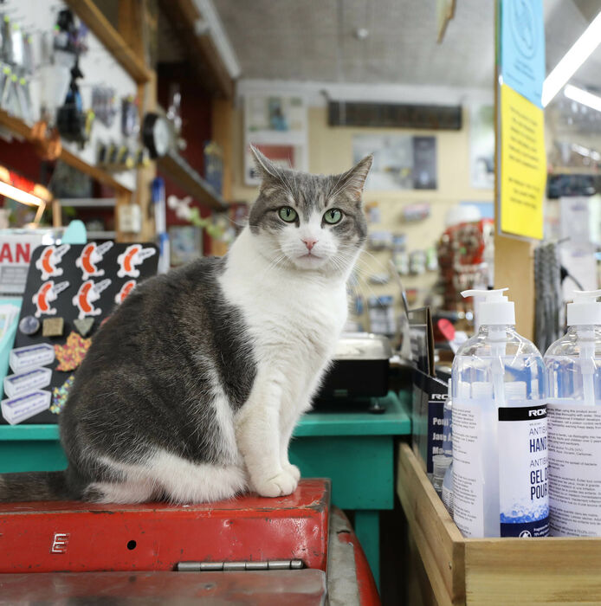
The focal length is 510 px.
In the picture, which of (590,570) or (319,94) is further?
(319,94)

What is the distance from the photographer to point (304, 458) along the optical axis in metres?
1.07

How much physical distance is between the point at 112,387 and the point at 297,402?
1.04ft

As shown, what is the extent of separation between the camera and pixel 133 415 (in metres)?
0.83

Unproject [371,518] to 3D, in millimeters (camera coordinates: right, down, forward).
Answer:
(145, 442, 1057)

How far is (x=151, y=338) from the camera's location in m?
0.88

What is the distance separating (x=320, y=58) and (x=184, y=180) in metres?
1.90

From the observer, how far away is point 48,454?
3.54ft

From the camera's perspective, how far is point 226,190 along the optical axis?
552 centimetres

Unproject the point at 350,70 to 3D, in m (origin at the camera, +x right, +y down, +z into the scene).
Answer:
(0.51, -2.38, 5.25)

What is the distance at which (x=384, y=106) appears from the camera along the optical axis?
5555mm

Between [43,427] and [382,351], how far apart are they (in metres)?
0.72

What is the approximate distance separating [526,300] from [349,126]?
4738 mm

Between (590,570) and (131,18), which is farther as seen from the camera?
(131,18)

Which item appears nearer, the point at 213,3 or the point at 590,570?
the point at 590,570

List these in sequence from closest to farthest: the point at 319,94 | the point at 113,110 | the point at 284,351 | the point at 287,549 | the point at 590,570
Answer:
the point at 590,570, the point at 287,549, the point at 284,351, the point at 113,110, the point at 319,94

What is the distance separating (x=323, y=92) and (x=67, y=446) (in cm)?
536

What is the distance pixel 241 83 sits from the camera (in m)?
5.51

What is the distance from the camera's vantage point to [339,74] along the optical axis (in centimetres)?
536

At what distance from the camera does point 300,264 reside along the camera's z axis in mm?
948

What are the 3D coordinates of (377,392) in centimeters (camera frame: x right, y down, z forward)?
(17, 20, 113)

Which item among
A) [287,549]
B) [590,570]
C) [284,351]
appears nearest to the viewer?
[590,570]

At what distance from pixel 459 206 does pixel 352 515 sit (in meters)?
3.28
